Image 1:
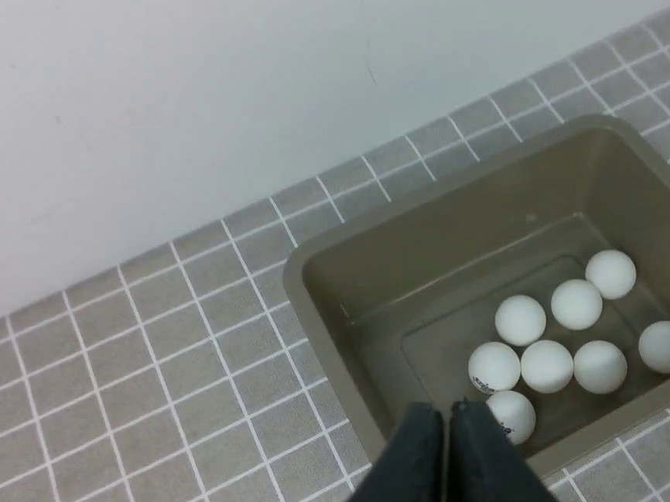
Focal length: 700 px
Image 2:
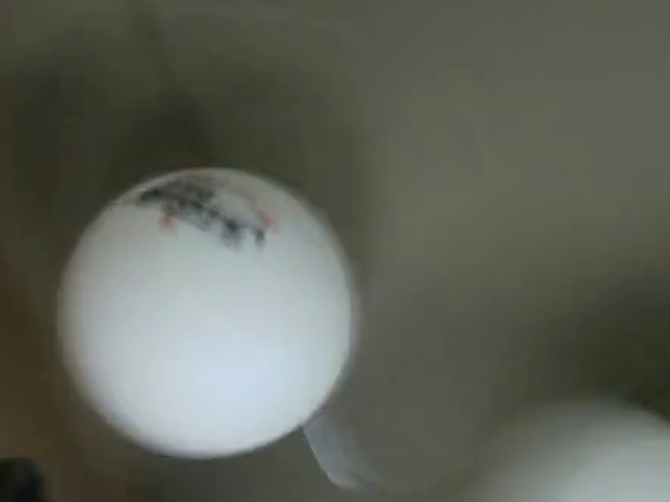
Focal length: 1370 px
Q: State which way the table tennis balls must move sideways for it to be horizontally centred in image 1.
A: left
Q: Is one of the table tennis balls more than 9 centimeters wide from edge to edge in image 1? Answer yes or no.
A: No.
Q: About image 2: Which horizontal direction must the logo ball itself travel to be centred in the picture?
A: right
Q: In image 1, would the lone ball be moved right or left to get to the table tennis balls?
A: left
